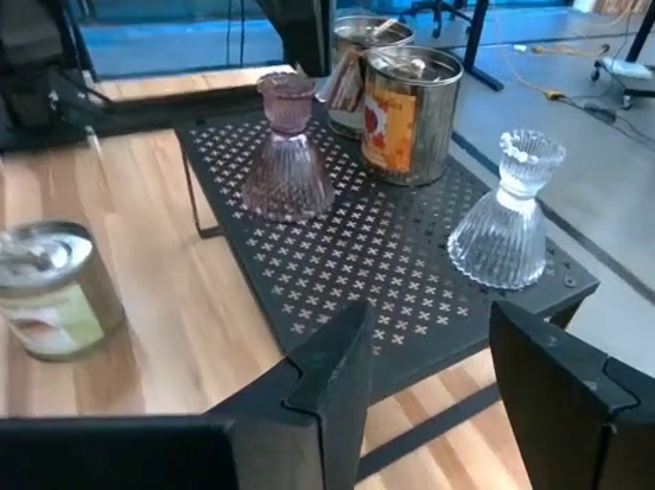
1. Tool tip moves 60 centimeters along its heading. Still short of the orange label afterwards? Answer yes or no.
no
2. lateral delta fingertips to the orange label
1.6 centimeters left
